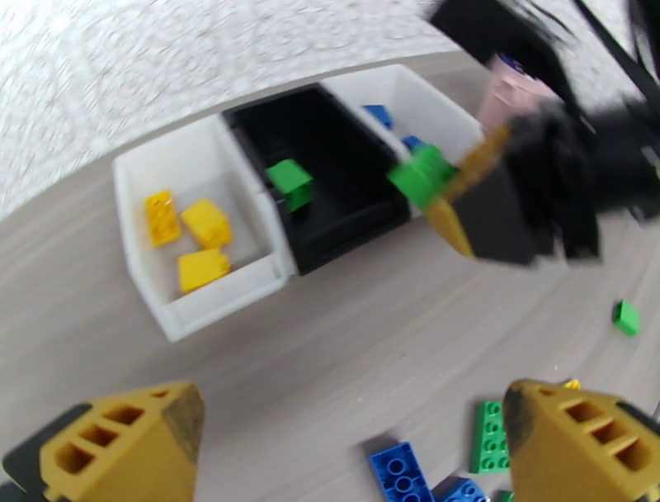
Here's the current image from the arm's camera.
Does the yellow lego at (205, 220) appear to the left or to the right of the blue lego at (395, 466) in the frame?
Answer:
left
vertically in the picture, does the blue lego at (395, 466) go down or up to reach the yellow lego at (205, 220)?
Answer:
up
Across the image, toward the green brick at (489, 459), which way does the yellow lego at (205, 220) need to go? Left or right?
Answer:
right
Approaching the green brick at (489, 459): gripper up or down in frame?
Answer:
down
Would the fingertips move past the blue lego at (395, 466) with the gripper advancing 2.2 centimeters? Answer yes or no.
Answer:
No
